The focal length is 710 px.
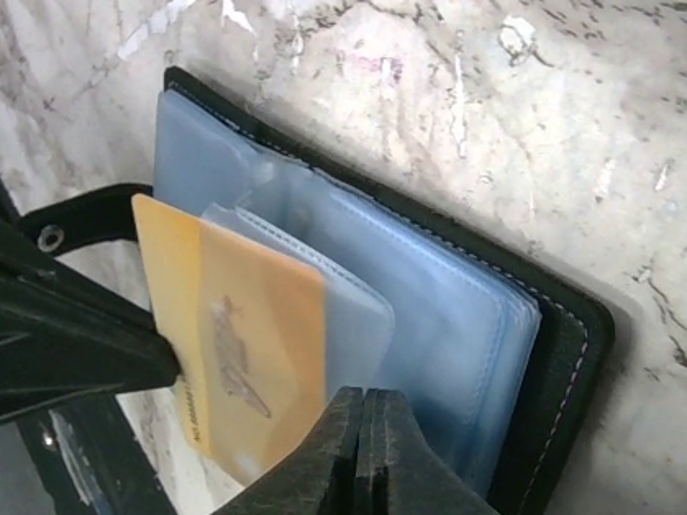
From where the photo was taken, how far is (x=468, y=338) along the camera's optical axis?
129 millimetres

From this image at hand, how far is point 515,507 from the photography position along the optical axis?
12.9 centimetres

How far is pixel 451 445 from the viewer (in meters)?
0.134

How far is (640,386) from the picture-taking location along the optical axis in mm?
115

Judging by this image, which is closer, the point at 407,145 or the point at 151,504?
the point at 407,145

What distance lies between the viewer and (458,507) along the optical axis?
81 millimetres

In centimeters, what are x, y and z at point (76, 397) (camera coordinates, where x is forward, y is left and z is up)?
(19.7, 7.2, -3.8)

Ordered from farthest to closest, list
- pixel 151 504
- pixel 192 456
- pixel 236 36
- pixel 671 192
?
pixel 151 504, pixel 192 456, pixel 236 36, pixel 671 192

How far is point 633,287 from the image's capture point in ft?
0.377

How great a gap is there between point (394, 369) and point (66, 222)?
0.137 meters

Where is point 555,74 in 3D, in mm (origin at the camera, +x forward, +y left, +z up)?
(123, -37, 32)

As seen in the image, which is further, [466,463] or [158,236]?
[158,236]

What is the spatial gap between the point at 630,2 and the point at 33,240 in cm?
19.6

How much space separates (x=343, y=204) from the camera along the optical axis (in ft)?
0.500

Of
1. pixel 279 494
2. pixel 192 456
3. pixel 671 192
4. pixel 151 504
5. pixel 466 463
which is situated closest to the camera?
pixel 279 494

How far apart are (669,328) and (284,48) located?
0.118m

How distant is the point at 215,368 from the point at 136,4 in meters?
0.136

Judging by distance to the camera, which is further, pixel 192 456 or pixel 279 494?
pixel 192 456

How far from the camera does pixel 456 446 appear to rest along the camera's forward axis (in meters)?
0.133

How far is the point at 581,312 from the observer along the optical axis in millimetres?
118

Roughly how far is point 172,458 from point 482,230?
176mm

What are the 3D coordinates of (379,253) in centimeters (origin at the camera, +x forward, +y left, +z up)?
(14.5, -0.8, 0.1)

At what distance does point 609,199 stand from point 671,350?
0.089 ft
